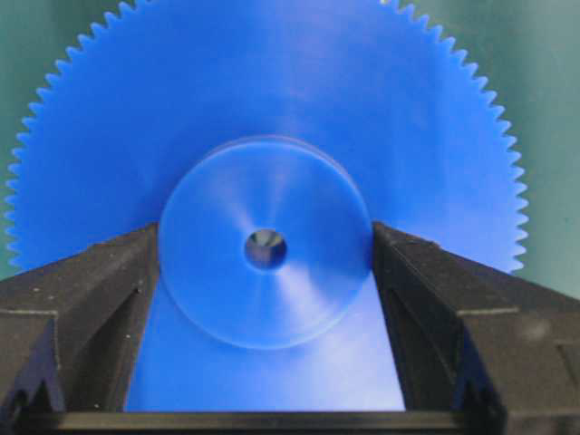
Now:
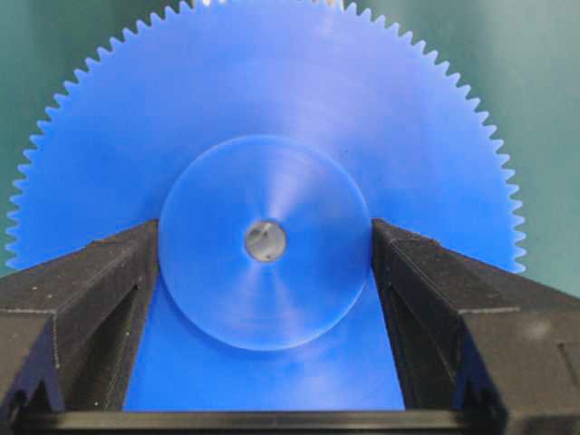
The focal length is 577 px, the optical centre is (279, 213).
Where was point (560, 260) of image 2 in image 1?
hidden
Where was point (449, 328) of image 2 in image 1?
on the gripper
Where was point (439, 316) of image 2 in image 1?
on the gripper
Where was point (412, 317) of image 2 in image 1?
on the gripper
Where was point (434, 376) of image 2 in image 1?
on the gripper
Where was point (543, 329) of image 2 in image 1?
on the gripper
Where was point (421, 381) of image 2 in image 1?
on the gripper
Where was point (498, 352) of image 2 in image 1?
on the gripper
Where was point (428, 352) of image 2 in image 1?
on the gripper
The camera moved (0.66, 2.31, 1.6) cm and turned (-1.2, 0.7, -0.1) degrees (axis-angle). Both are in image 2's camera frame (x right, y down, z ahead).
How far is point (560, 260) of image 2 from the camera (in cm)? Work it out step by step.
Same point in image 1: hidden, so can't triangulate
Depth by eye ~ 24.1 cm
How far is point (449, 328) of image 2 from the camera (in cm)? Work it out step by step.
Same point in image 1: it moves with the camera, so can't triangulate
Depth by eye ~ 10.5 cm
